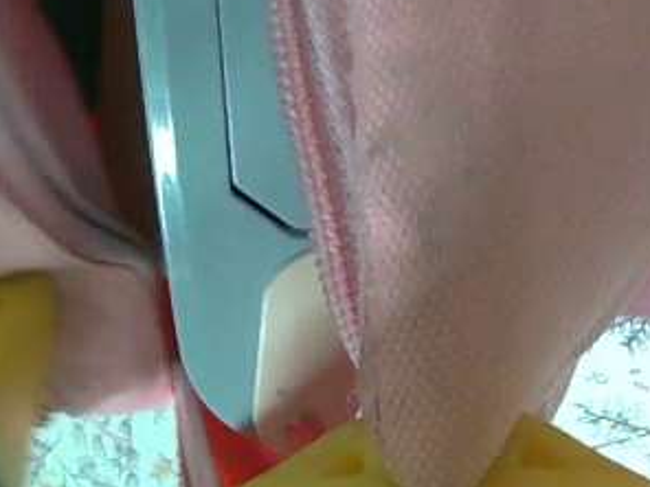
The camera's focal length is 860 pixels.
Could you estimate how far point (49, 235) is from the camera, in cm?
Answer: 16.3 cm
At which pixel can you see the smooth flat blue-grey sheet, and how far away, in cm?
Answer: (187, 9), 13.0 cm
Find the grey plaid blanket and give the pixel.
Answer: not in frame
